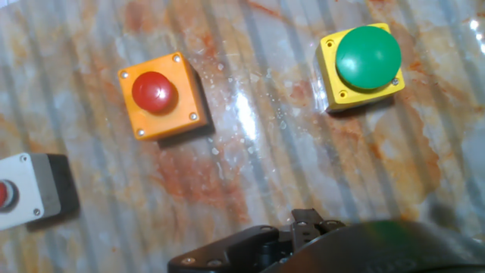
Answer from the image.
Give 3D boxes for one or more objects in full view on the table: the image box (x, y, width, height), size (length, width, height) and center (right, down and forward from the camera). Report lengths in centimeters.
1. orange box red button: [118, 52, 90, 88]; [8.3, 7.8, 8.8]; [-8.3, -4.0, 38.3] cm

